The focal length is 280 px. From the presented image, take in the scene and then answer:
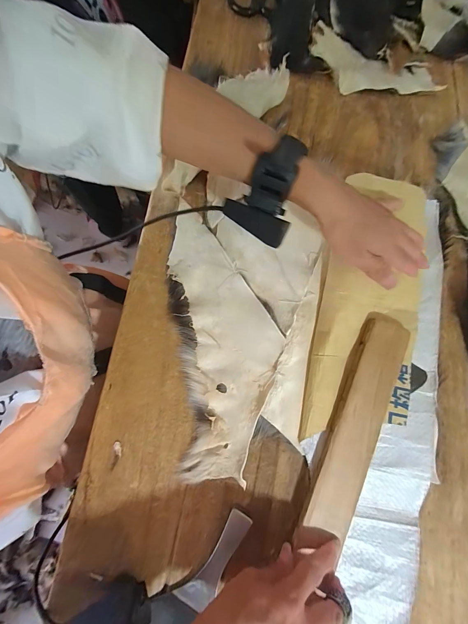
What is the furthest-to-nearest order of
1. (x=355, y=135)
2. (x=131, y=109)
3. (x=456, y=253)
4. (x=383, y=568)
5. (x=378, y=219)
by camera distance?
(x=355, y=135), (x=456, y=253), (x=383, y=568), (x=378, y=219), (x=131, y=109)

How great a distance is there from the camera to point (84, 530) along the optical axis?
288mm

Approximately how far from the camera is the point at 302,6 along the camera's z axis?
17.09 inches

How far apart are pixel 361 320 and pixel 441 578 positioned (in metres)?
0.270

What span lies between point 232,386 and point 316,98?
0.439 m

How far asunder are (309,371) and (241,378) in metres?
0.076

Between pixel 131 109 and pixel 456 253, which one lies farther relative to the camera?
pixel 456 253

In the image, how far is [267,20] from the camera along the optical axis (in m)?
0.440

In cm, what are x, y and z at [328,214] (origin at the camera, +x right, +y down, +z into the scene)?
(8.4, -8.6, 24.6)

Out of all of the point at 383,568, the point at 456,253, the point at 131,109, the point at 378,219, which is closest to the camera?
the point at 131,109

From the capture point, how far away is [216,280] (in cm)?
33.9

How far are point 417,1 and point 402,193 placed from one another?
0.381 m

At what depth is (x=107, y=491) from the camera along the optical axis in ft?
0.962

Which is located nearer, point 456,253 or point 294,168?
point 294,168

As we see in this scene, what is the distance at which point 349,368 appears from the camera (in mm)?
311

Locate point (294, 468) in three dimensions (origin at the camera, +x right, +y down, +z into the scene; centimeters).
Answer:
(6.6, 17.1, 30.3)

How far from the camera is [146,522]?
0.289 meters

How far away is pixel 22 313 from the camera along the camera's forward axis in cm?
21.7

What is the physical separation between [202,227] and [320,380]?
0.234 m

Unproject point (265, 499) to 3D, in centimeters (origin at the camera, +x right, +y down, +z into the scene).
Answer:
(3.4, 19.8, 29.3)

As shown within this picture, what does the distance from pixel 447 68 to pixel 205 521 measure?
72.5 cm

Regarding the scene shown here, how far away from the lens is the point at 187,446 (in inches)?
12.05

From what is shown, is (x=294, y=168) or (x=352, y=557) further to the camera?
(x=352, y=557)
